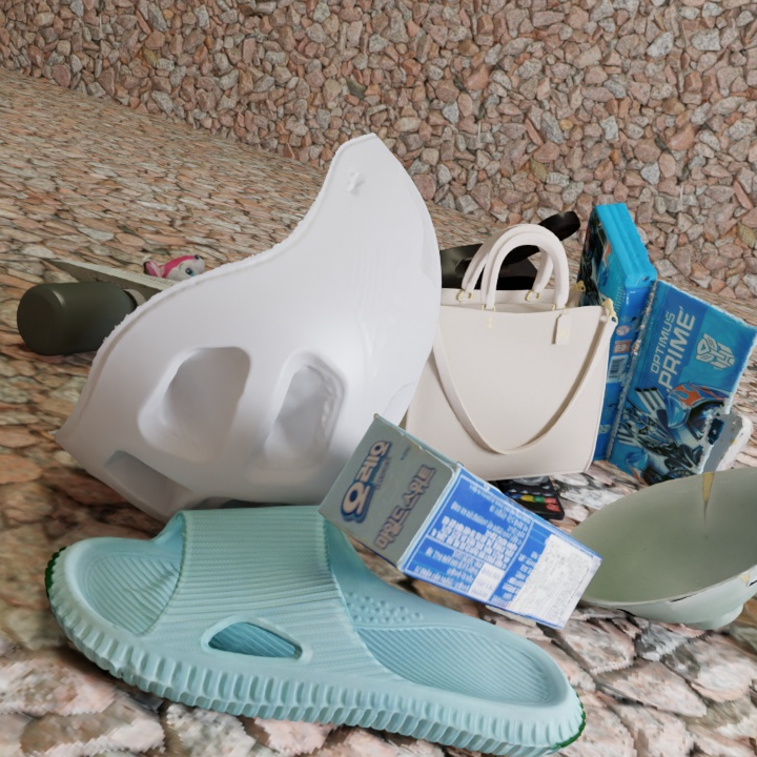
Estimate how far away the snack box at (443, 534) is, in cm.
51.4
